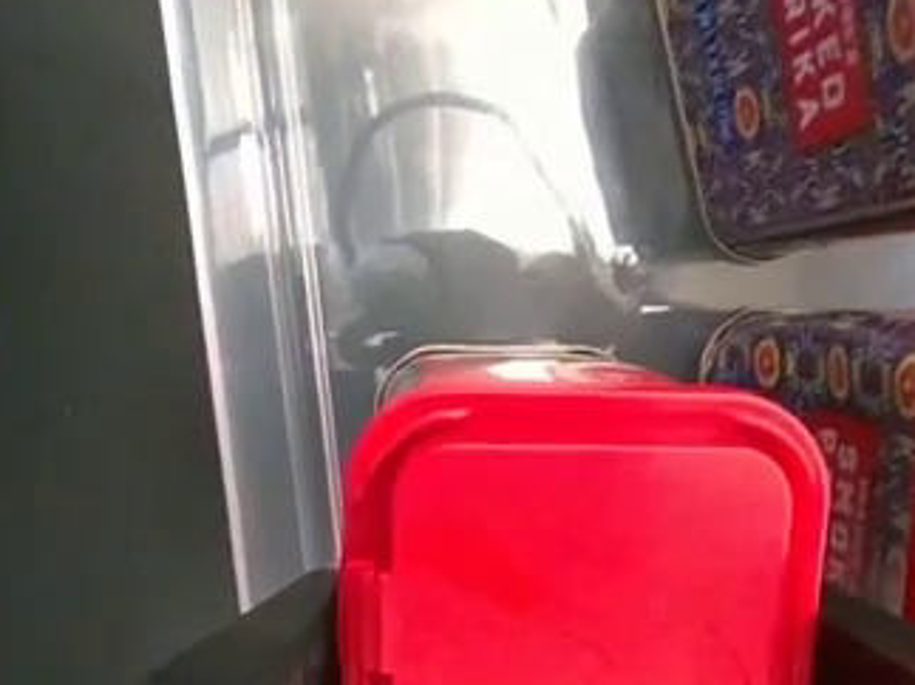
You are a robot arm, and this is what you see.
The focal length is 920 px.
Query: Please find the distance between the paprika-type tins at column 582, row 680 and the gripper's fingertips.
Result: 23 millimeters.
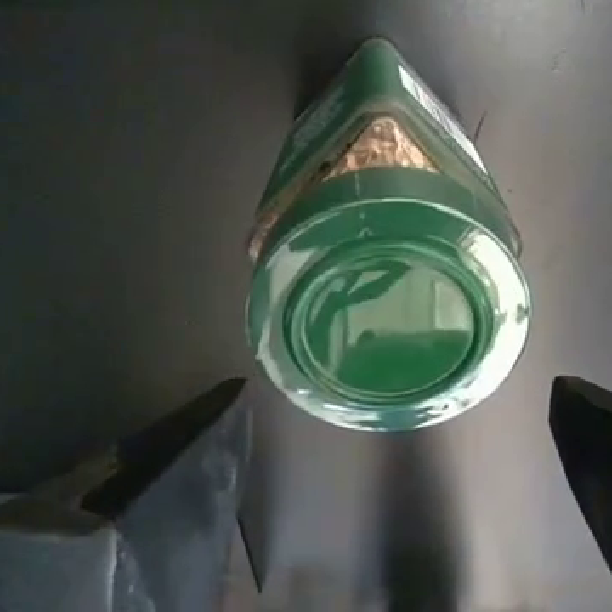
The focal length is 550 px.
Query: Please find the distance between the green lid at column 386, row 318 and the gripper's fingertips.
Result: 28 millimeters.
